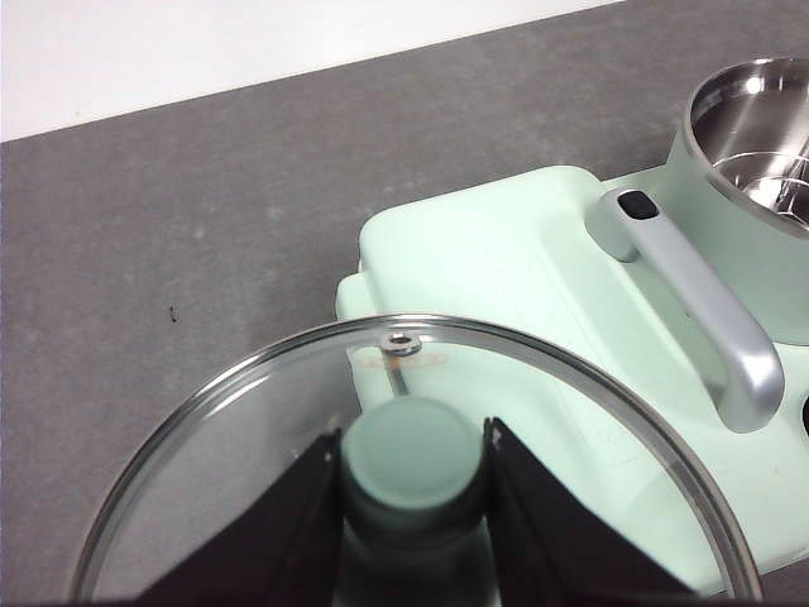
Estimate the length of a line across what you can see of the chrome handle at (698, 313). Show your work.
Physical size ≈ 13.6 cm
Endpoints: (611, 190), (771, 415)
Size in pixels = √((771 − 611)² + (415 − 190)²) = 276 px
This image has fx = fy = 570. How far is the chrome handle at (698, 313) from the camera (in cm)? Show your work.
Distance = focal length × physical size ÷ size in pixels = 570 × 13.6 ÷ 276 = 28.1 cm
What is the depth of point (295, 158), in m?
0.54
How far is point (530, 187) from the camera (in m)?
0.37
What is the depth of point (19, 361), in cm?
41.6
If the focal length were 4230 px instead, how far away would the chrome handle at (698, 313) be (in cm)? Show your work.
Distance = focal length × physical size ÷ size in pixels = 4230 × 13.6 ÷ 276 = 208.4 cm
